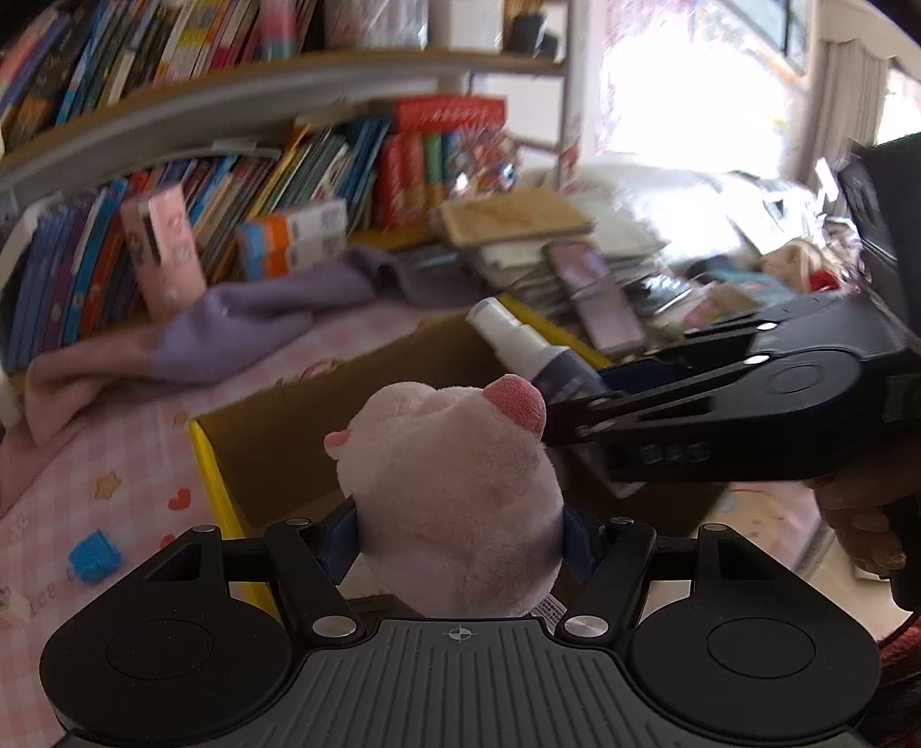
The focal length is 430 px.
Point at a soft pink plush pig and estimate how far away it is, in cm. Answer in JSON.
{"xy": [455, 495], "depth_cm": 10.9}
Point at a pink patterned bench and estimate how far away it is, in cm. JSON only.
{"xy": [115, 461], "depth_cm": 33.0}
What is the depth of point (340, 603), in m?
0.07
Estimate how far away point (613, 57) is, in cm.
89.0
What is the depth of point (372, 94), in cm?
61.2
